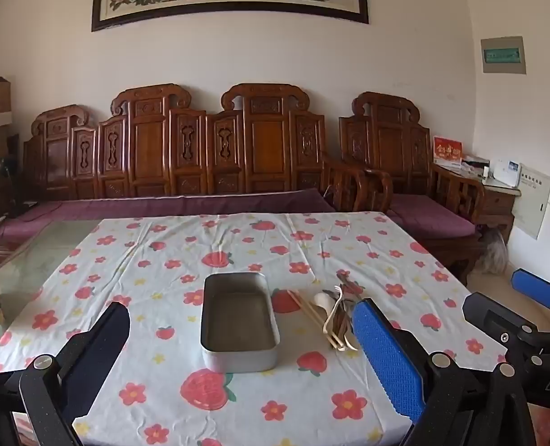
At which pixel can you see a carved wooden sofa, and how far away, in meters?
(197, 153), 1.520 meters

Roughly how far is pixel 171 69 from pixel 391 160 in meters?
1.487

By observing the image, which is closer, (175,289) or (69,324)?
(69,324)

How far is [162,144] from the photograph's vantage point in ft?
4.864

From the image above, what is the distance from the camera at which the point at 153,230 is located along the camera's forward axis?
83.3 cm

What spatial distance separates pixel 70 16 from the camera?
1.097 meters

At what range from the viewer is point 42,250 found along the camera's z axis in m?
0.654

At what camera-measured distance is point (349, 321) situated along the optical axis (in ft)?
1.630

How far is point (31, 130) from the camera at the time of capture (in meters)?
1.310

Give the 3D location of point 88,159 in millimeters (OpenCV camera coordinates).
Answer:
(-1164, -414, 1430)

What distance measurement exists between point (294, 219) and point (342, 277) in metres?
0.363

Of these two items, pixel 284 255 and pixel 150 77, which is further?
pixel 150 77

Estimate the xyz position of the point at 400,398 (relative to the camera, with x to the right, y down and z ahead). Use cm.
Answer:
(4.2, 5.5, 6.9)

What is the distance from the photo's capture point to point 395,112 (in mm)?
1606

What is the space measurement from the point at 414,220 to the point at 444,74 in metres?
1.300

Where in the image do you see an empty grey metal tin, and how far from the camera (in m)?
(239, 324), 0.485 m

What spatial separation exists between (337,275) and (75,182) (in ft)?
5.490

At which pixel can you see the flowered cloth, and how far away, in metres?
(197, 409), 0.312 metres

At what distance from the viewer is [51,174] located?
1.403 meters

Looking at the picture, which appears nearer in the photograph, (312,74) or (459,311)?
(459,311)

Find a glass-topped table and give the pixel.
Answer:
(30, 261)
